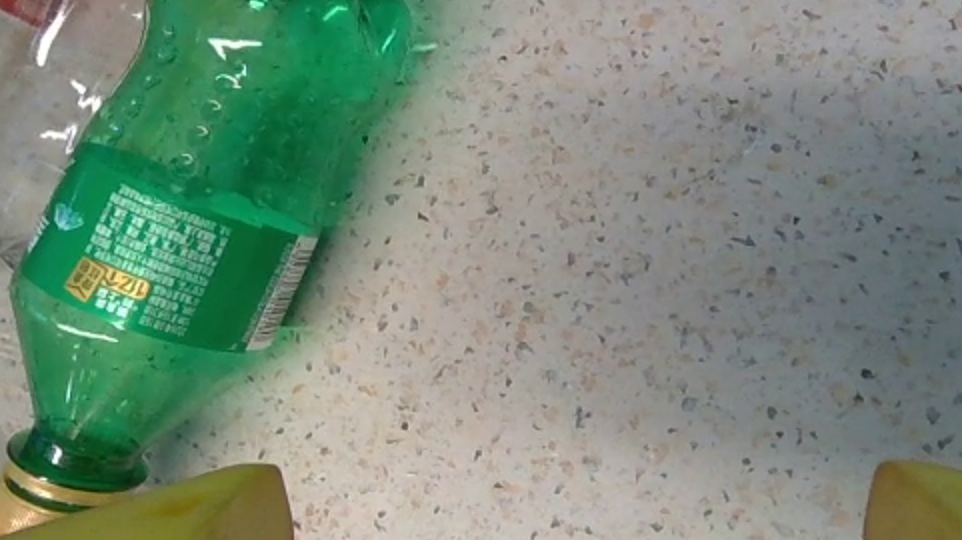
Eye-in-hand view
(1) From the tips of the fingers, how far is it to the green bottle?
1: 12.3 cm 2: 71.7 cm 3: 22.1 cm 4: 39.8 cm
Solution: 1: 12.3 cm
